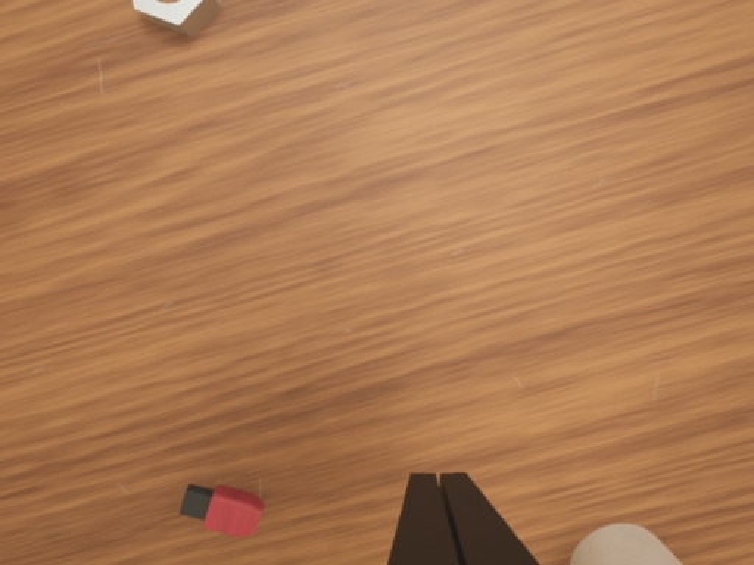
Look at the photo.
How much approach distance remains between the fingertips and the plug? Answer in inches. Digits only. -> 4.1
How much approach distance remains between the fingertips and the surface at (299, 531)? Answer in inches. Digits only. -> 4.4
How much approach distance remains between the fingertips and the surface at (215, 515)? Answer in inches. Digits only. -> 4.1
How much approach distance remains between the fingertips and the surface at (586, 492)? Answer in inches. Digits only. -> 4.5
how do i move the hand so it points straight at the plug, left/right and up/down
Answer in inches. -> left 3.0, then down 3.4
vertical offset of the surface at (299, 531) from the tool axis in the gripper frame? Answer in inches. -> down 4.2
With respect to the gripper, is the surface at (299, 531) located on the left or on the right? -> left
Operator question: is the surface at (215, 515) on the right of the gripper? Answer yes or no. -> no
